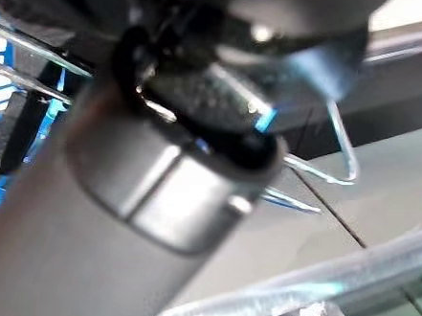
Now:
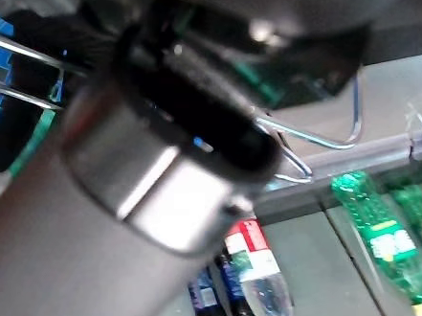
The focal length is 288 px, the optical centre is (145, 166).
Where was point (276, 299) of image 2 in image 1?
out of view
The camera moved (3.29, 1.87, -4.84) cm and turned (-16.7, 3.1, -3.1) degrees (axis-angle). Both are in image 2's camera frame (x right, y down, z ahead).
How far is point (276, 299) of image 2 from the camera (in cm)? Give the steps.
Match in image 1: out of view, so can't triangulate
Depth by eye ≈ 39.3 cm
